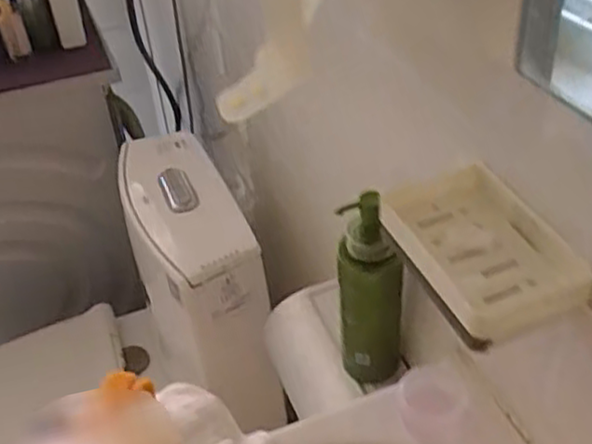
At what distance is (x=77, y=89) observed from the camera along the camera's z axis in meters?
1.168

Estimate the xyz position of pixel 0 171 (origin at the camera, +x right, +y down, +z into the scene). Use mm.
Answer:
(-510, -88, 1244)

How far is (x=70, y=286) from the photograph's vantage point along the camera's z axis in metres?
1.387

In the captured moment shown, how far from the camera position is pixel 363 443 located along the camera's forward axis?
0.621m

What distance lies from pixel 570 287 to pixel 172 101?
148.5 cm

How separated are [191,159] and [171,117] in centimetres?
76.0

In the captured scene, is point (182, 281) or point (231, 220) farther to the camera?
point (231, 220)

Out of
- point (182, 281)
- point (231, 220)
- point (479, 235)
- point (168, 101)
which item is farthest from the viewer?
point (168, 101)

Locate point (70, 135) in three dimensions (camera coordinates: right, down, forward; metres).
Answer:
(-0.390, -0.149, 1.246)

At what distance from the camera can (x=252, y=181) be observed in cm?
204.5

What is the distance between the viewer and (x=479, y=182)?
523mm

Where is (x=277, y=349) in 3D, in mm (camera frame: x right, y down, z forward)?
(-25, 168, 949)

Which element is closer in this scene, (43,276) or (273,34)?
(273,34)

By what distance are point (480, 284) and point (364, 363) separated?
13.37 inches

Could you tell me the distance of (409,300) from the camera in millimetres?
726

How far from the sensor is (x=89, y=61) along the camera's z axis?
113.9 centimetres

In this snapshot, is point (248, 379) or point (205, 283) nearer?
point (205, 283)

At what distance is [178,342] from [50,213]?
0.355 meters

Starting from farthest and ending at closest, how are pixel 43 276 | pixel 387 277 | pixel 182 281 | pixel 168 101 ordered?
pixel 168 101, pixel 43 276, pixel 182 281, pixel 387 277

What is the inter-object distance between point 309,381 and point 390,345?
231 mm

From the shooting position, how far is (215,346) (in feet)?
3.284

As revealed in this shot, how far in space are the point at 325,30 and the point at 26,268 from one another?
27.97 inches

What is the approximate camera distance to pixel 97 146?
127.9 cm
